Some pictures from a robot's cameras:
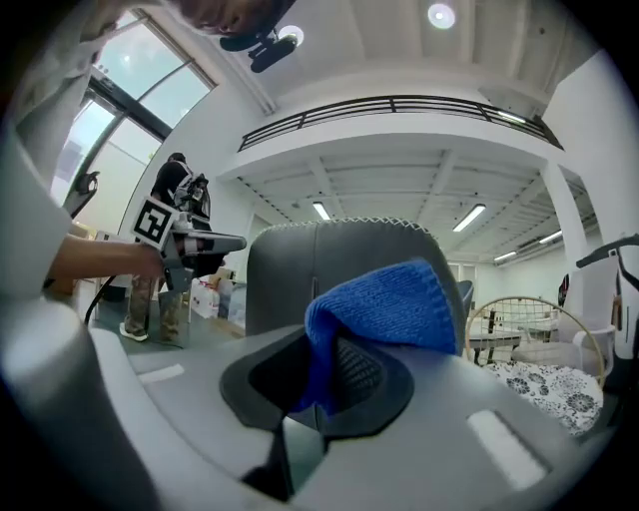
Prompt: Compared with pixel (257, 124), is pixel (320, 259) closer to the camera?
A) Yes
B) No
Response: A)

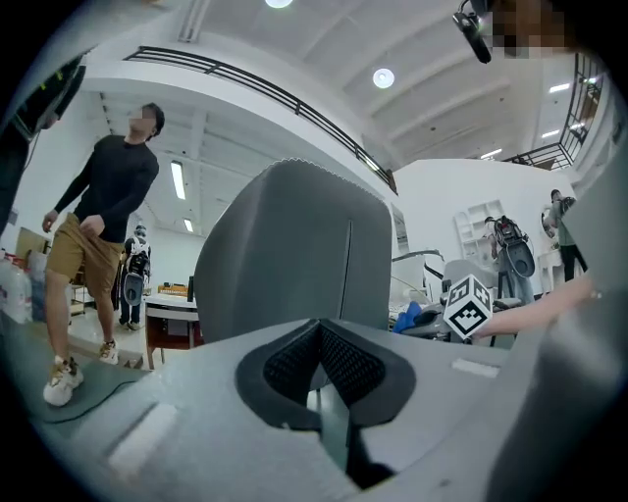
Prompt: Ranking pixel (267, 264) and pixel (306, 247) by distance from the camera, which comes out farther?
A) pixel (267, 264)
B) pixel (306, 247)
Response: B)

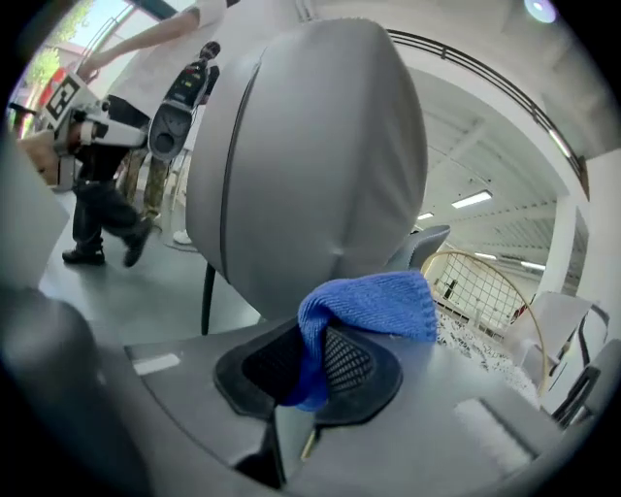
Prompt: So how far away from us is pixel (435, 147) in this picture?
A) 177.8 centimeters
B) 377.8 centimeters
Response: A)

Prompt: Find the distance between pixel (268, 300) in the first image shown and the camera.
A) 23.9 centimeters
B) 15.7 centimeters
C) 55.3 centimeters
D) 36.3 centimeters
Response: A)

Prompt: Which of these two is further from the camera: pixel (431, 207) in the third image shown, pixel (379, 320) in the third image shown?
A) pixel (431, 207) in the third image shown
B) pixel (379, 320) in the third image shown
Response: A)

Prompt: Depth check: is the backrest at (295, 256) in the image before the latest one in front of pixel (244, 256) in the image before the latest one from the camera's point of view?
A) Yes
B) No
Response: B)

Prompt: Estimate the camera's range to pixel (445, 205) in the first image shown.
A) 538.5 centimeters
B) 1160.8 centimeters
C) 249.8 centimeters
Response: C)

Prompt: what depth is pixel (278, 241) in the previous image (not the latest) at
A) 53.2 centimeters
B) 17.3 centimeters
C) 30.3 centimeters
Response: B)

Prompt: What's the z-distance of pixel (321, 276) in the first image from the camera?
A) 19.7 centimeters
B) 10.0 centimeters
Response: A)

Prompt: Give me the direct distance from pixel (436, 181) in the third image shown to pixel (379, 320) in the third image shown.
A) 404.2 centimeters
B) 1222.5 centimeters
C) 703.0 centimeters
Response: A)

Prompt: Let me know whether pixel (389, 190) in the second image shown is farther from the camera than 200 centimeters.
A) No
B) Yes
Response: B)

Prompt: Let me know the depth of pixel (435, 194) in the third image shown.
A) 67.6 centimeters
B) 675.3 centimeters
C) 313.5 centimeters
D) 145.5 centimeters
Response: C)

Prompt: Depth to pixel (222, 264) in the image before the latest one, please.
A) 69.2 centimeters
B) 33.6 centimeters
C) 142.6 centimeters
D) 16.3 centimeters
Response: D)

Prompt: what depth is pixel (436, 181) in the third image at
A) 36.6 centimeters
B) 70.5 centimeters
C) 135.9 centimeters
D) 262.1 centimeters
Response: D)

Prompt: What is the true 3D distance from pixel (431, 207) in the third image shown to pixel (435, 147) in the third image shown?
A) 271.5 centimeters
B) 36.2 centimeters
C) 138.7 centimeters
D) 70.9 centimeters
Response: A)

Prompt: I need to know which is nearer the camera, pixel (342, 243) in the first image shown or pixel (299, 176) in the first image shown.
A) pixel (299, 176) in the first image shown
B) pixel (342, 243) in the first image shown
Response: B)

